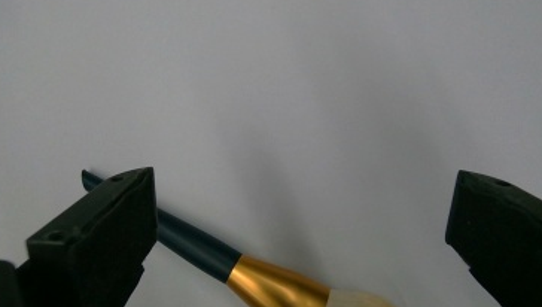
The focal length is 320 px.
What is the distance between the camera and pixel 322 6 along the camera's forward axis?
216mm

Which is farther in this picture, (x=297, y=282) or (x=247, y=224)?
(x=247, y=224)

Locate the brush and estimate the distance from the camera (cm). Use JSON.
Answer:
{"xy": [274, 291], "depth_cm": 15.2}

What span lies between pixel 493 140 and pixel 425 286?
9.8cm

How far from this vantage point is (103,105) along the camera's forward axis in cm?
19.2

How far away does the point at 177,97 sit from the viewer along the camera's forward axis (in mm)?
195

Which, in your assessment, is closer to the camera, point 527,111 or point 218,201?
point 218,201

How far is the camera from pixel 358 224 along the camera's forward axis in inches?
7.11

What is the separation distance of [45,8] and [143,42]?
0.069 m

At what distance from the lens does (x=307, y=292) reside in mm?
153

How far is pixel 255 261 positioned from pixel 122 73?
0.137 metres

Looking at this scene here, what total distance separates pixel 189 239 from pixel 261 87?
0.321 feet

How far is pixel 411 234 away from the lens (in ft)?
0.592

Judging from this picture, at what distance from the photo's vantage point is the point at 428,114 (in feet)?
0.655

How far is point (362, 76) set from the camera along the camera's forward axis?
0.204m

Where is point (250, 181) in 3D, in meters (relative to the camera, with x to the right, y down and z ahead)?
(-0.011, 0.016, 0.184)

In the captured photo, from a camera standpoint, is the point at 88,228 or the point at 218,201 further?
the point at 218,201

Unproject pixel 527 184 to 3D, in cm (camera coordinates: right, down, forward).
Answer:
(15.2, 1.8, 19.1)
